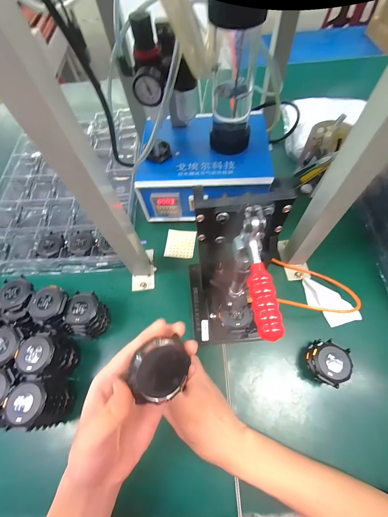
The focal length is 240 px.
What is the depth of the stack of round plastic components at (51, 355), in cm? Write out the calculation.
Endpoints: (15, 355), (80, 355)
Real size ≈ 9.1 cm
Size in the image = 80 - 15 = 65 px
Depth = focal length · real size / size in the image = 240 · 9.1 / 65 = 33.6 cm
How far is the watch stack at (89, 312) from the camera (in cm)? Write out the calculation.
Endpoints: (63, 317), (110, 317)
Real size ≈ 7.3 cm
Size in the image = 110 - 63 = 47 px
Depth = focal length · real size / size in the image = 240 · 7.3 / 47 = 37.3 cm
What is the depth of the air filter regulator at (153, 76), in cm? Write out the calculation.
Endpoints: (130, 14), (185, 127)
Real size ≈ 18.9 cm
Size in the image = √((185 - 130)² + (127 - 14)²) = 126 px
Depth = focal length · real size / size in the image = 240 · 18.9 / 126 = 36.0 cm
